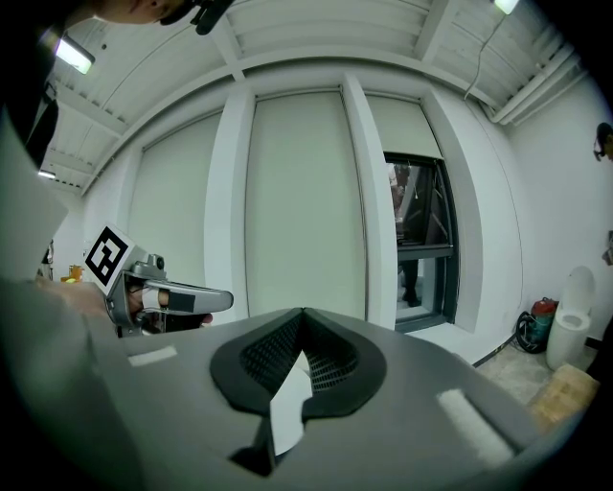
pixel (243,324) camera range:
7.9 cm.
pixel (368,189) camera range:
79.5 cm.
pixel (385,178) camera range:
70.2 cm.
pixel (268,176) camera range:
97.6 cm.
